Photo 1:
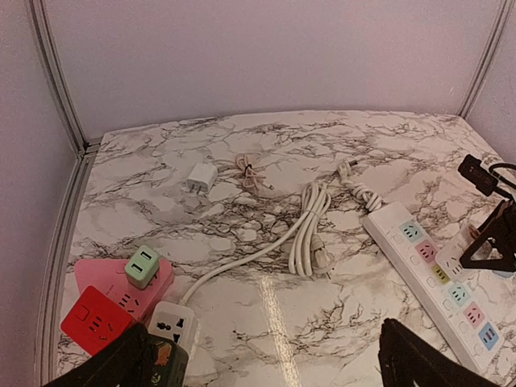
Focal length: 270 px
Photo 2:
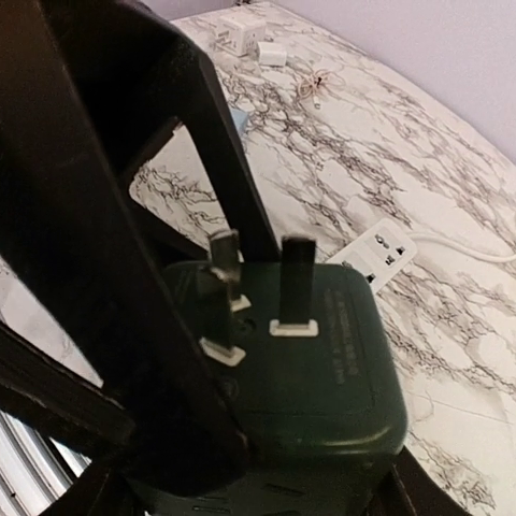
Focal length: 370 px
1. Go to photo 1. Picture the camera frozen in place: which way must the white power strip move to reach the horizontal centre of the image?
Left.
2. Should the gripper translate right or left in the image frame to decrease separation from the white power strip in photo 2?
Right.
